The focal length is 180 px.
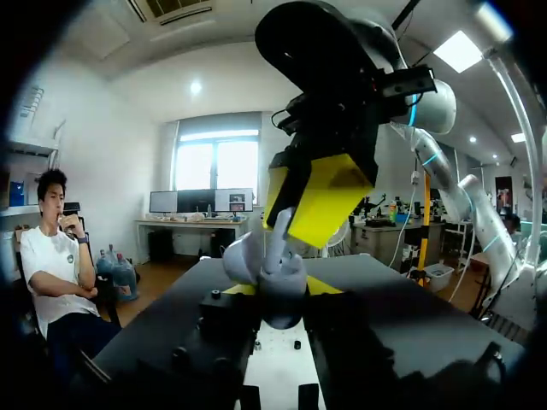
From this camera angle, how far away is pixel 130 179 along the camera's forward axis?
1.94 m

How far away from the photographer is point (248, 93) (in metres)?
2.18

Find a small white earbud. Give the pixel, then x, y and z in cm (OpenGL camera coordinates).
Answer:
(279, 233), at (-0.1, -1.1, -8.0)

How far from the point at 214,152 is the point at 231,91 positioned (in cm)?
109.0

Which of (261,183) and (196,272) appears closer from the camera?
(196,272)

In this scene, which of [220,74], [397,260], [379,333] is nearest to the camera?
[379,333]

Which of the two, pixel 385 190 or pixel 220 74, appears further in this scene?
pixel 385 190

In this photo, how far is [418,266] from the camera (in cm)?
79.3

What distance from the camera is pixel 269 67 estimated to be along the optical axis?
1660mm

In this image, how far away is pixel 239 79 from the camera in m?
1.82

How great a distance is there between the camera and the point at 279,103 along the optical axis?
8.169 ft

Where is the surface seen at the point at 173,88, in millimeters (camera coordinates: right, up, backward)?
(-1471, 1650, -1714)

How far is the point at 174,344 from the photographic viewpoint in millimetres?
189

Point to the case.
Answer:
(285,289)

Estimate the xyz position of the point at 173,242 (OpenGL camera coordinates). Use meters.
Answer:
(-1.910, -0.585, -2.720)

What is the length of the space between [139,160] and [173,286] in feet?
9.08

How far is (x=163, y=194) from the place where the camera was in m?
2.38

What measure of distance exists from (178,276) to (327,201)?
2.51m

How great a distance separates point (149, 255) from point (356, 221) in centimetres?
314.3
